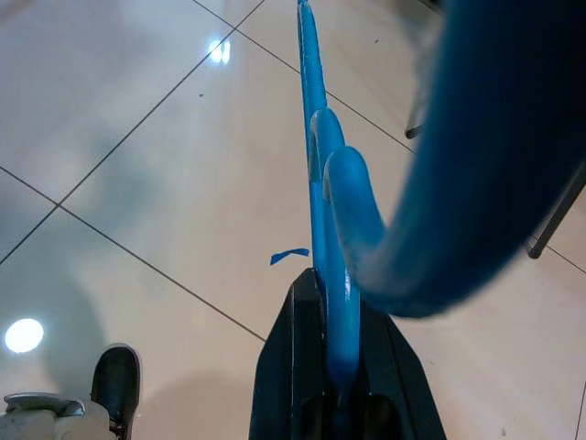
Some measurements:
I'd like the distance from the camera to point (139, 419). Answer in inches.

About 23.6 in from the camera.

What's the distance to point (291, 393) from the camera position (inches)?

Around 2.6 in.

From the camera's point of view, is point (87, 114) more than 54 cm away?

Yes.

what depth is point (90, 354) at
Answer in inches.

Point (90, 354) sits about 24.2 in away.

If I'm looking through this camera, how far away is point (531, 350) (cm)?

It's about 84.5 cm away.

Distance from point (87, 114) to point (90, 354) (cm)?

Roughly 49.3 cm in a straight line.

